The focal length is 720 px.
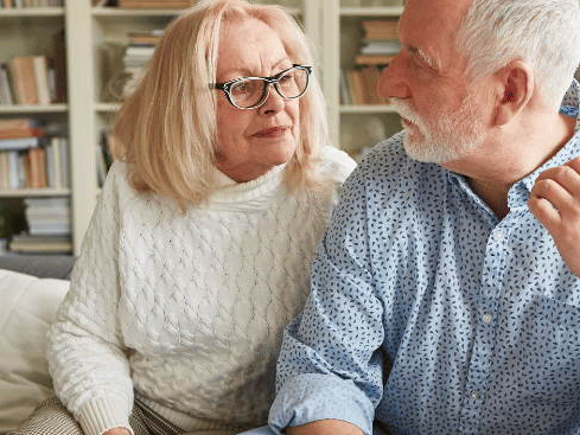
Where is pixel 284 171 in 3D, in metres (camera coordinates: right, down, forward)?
(-0.01, -0.08, 1.26)

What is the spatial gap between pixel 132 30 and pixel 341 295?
2493mm

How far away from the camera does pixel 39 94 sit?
10.6ft

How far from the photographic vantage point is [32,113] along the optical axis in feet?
10.6

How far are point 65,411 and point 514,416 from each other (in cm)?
73

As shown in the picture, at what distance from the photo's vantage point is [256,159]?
3.93 ft

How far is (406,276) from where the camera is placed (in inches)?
41.9

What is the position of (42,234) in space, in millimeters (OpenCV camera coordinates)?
(-1125, 75, 3284)

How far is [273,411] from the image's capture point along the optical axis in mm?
1001

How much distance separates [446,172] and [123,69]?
7.91ft

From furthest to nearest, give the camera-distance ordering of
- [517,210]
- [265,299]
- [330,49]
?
[330,49], [265,299], [517,210]

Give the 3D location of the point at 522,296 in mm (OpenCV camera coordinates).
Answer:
(317, 108, 971)

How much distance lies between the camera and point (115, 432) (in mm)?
1126

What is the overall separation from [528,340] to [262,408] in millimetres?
504

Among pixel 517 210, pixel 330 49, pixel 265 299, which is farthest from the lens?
pixel 330 49

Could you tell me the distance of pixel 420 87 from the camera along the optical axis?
0.98 m

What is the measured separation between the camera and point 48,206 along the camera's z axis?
3263 millimetres

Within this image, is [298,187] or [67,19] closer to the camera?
[298,187]

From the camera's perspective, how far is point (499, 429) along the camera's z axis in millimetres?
1038

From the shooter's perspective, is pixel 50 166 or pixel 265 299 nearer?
pixel 265 299

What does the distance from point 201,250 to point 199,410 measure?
279 mm

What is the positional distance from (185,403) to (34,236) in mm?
2273

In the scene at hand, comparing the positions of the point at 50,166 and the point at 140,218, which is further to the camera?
the point at 50,166
